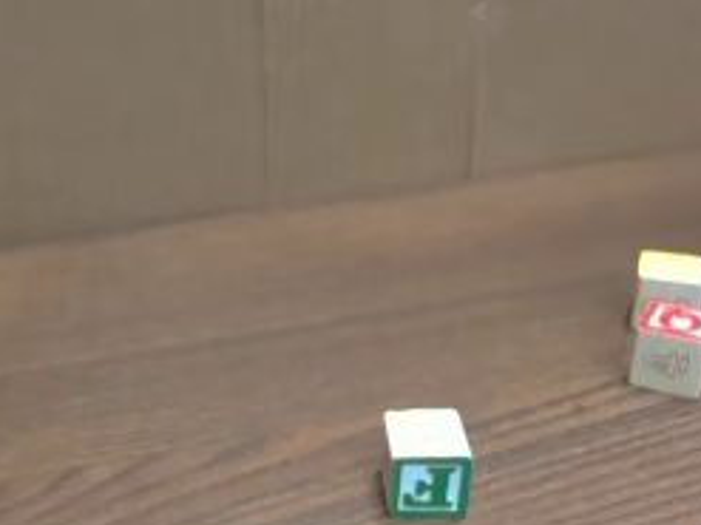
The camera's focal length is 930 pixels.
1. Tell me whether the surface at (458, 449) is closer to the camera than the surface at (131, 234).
yes
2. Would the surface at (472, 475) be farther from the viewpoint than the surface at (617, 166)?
no
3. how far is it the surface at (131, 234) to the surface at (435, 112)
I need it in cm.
22.5 cm
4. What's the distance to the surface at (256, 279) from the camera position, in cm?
54.7 cm
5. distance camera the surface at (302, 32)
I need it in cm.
61.1 cm
